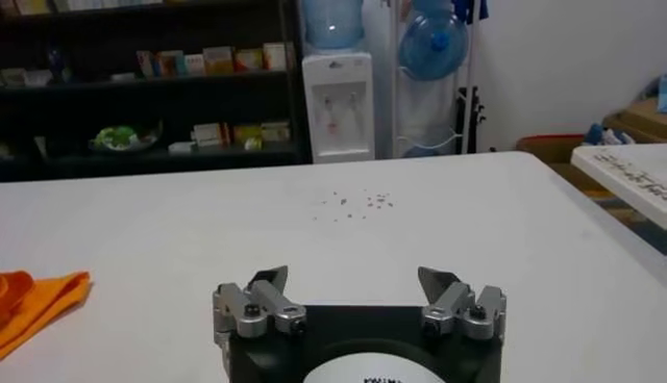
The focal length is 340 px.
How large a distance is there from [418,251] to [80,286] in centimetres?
37.4

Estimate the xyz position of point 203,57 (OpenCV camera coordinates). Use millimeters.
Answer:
(-672, -680, 1706)

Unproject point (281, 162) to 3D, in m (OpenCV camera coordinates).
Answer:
(-0.310, -0.168, 1.906)

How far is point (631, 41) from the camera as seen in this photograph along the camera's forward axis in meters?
1.676

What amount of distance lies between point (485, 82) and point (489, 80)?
0.022m

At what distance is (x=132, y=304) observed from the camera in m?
0.351

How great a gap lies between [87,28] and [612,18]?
2.632 metres

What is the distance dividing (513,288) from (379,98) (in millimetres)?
1652

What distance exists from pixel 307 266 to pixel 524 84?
6.141 feet

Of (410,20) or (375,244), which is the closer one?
(375,244)

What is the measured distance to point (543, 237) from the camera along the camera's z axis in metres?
0.390

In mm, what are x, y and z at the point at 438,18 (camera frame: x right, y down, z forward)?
(425, -737, 1429)

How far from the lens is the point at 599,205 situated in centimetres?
44.1

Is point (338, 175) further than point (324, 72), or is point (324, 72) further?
point (324, 72)

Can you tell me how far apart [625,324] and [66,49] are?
8.038 feet

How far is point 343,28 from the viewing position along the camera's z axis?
1456 millimetres

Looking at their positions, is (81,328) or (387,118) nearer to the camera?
(81,328)

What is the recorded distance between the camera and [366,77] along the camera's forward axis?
4.766 feet

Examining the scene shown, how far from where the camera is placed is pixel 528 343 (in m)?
0.272

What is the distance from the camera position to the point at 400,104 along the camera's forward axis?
6.123 ft

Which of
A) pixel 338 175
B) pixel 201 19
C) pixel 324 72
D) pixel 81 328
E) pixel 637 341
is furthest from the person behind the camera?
pixel 201 19

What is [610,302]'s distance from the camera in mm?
301

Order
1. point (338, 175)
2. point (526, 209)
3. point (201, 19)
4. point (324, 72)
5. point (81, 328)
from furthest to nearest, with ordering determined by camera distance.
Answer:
point (201, 19) → point (324, 72) → point (338, 175) → point (526, 209) → point (81, 328)
